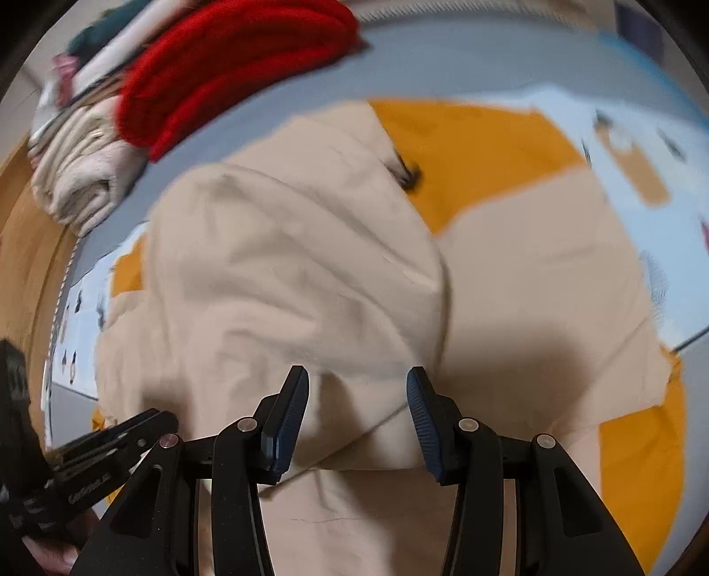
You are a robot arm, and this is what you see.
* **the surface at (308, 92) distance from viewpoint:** 34 cm
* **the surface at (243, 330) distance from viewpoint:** 14 cm
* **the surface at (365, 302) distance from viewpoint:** 13 cm
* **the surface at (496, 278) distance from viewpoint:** 14 cm
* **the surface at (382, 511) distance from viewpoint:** 12 cm
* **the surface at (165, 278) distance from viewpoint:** 18 cm
